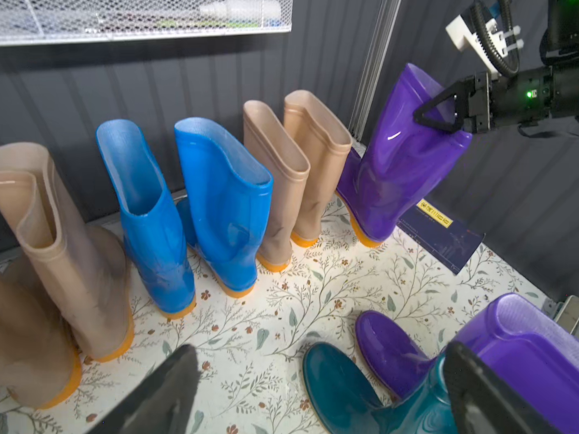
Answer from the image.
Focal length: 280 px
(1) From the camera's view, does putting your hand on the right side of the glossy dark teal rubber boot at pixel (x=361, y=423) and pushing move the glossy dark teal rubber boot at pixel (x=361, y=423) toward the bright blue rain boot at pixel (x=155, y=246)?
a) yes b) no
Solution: a
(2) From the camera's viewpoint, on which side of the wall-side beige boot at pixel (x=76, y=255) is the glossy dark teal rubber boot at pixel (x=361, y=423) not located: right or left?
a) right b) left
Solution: b
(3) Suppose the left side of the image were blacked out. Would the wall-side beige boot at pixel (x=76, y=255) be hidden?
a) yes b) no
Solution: a
